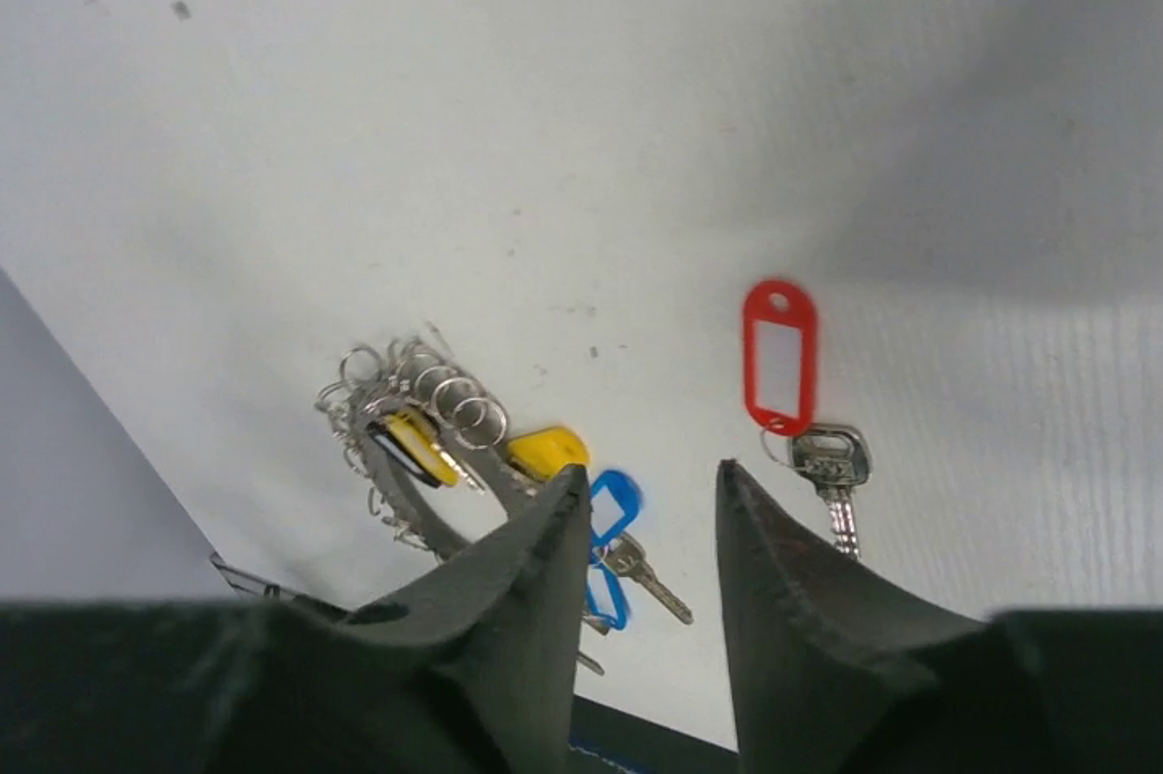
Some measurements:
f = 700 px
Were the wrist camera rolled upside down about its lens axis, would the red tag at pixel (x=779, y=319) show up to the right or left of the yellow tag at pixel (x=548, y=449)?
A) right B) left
B

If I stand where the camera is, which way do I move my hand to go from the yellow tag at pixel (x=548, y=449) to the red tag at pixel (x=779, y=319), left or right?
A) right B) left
A

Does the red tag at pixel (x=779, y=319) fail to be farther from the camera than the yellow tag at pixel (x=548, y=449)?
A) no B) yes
B

